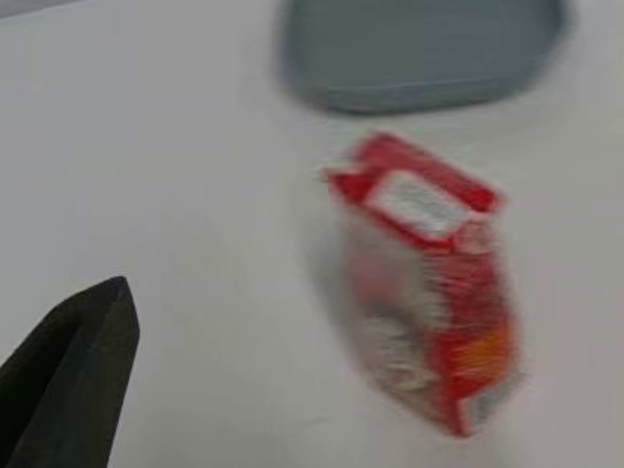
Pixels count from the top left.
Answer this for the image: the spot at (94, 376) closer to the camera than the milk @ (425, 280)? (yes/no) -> yes
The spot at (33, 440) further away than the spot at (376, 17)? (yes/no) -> no
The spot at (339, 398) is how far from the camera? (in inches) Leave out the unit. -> 12.8
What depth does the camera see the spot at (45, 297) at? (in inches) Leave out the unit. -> 15.4
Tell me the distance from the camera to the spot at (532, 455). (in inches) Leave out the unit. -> 11.5
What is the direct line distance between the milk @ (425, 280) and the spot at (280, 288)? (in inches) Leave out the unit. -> 4.7
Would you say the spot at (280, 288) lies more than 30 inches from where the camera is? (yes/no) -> no
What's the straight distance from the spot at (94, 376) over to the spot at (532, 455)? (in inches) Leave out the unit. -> 8.4
